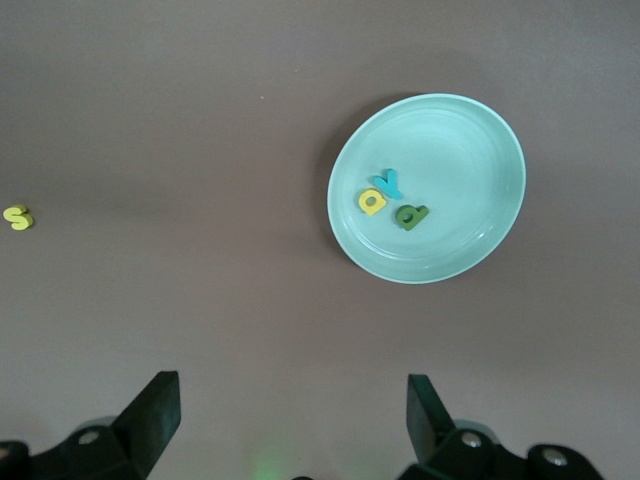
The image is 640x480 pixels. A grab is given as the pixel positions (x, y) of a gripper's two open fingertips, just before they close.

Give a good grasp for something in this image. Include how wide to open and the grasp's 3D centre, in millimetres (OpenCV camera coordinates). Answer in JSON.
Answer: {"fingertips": [[322, 179], [409, 184]], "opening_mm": 90, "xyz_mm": [45, -61, 399]}

